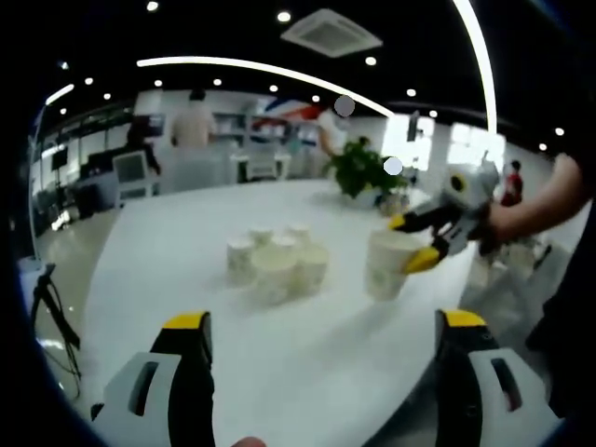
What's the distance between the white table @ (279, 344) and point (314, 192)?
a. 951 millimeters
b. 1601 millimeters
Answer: a. 951 millimeters
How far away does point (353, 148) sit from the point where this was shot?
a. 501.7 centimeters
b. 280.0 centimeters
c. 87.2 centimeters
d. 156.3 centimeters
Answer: c. 87.2 centimeters
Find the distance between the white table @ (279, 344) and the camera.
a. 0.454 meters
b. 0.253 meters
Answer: b. 0.253 meters
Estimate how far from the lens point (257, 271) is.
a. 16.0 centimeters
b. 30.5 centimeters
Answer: b. 30.5 centimeters
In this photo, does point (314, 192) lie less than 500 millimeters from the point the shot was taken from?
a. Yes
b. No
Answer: b. No
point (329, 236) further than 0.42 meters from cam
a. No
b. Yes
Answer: b. Yes
